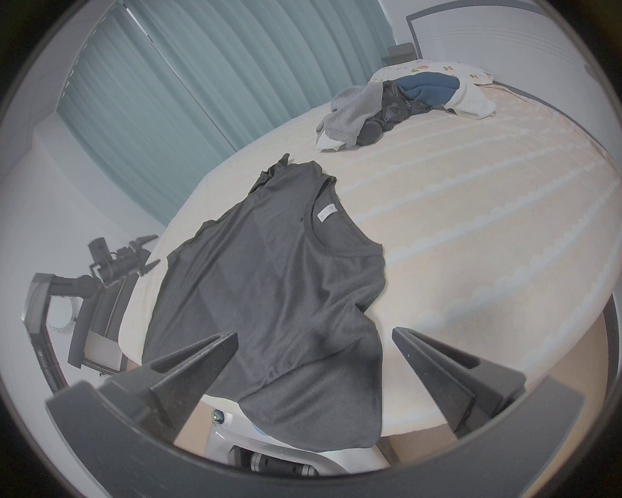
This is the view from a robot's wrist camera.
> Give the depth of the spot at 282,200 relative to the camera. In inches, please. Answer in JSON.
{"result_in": 13.0}
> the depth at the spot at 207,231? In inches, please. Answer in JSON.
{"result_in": 17.0}
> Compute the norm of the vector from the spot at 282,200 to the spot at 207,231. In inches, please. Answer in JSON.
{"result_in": 10.4}
